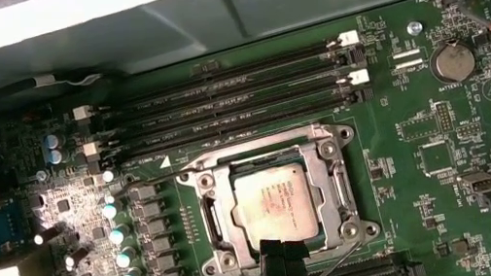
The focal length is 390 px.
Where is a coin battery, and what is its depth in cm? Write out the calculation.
Position in the image: (450, 60)
Opposite edges: (431, 61), (475, 61)
Size in pixels = 475 - 431 = 44 px
True size: about 2.3 cm
Distance from the camera = focal length * true size / size in pixels = 390 * 2.3 / 44 = 20.4 cm
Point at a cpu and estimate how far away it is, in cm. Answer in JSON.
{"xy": [275, 202], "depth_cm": 20.9}
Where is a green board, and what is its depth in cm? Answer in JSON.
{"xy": [448, 149], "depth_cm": 21.1}
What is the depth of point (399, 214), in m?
0.213
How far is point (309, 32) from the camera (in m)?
0.213
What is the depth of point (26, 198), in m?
0.226
